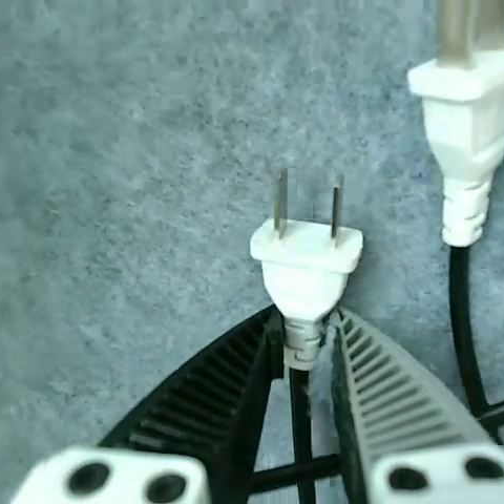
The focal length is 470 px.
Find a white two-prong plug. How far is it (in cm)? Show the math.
Position in the image: (309, 257)
Opposite edges: (250, 245), (345, 286)
Span in the image = sqrt((345 - 250)**2 + (286 - 245)**2) = 103 px
Actual span ~ 2.3 cm
Distance = focal length * actual span / span in the image = 470 * 2.3 / 103 = 10.5 cm
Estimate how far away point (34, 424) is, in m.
0.171
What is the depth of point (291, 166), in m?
0.108
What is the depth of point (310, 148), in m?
0.106
